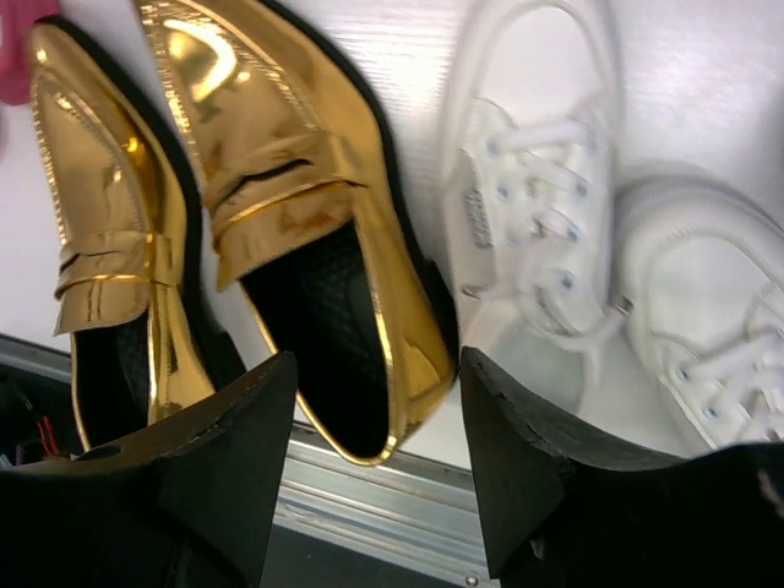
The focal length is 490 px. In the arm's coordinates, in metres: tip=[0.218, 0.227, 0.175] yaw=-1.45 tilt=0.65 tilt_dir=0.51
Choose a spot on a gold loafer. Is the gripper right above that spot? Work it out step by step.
Gold loafer: at (284, 129)
Spot straight below the gripper: (456, 262)
Error right in the image ~ -0.075 m
Error up in the image ~ 0.074 m
Image right, in the arm's axes = (cos(yaw), sin(yaw)) = (cos(-1.45), sin(-1.45)) = (0.121, -0.993)
Image up, in the arm's axes = (-sin(yaw), cos(yaw)) = (0.993, 0.121)
Move = error right * image right + error up * image up = -0.075 * (0.121, -0.993) + 0.074 * (0.993, 0.121) = (0.064, 0.083) m
Goal = tip + move = (0.218, 0.227) + (0.064, 0.083) = (0.282, 0.310) m
Distance to move = sqrt(0.064**2 + 0.083**2) = 0.105 m
Lined up (within 0.02 m)? 0.105 >= 0.02, so no
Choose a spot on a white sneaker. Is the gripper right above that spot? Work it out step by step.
White sneaker: at (532, 109)
Spot straight below the gripper: (456, 262)
Error right in the image ~ 0.040 m
Error up in the image ~ 0.079 m
Image right, in the arm's axes = (cos(yaw), sin(yaw)) = (cos(-1.45), sin(-1.45)) = (0.121, -0.993)
Image up, in the arm's axes = (-sin(yaw), cos(yaw)) = (0.993, 0.121)
Move = error right * image right + error up * image up = 0.040 * (0.121, -0.993) + 0.079 * (0.993, 0.121) = (0.083, -0.030) m
Goal = tip + move = (0.218, 0.227) + (0.083, -0.030) = (0.301, 0.197) m
Distance to move = sqrt(0.083**2 + (-0.030)**2) = 0.088 m
Lined up (within 0.02 m)? 0.088 >= 0.02, so no
